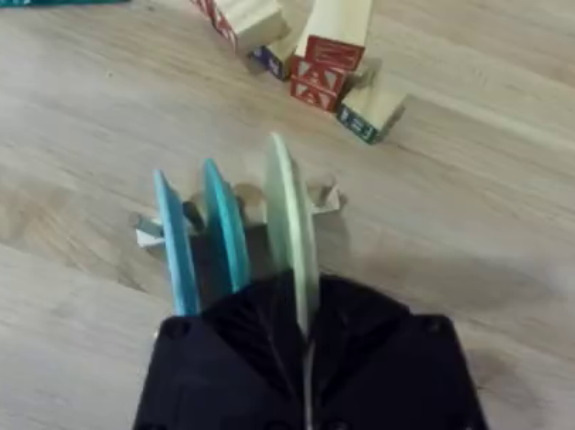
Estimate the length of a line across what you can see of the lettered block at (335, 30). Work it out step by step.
Actual size ≈ 3.0 cm
Edge pixels: (306, 24), (366, 37)
Size in the image = sqrt((366 - 306)^2 + (37 - 24)^2) = 61 px
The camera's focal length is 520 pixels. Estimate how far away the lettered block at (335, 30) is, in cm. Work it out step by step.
Distance = focal length * actual size / size in the image = 520 * 3.0 / 61 = 25.6 cm
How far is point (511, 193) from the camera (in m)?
0.348
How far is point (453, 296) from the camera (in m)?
0.339
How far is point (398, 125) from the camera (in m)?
0.347
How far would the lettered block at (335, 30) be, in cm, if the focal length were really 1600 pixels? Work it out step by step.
Distance = focal length * actual size / size in the image = 1600 * 3.0 / 61 = 78.7 cm
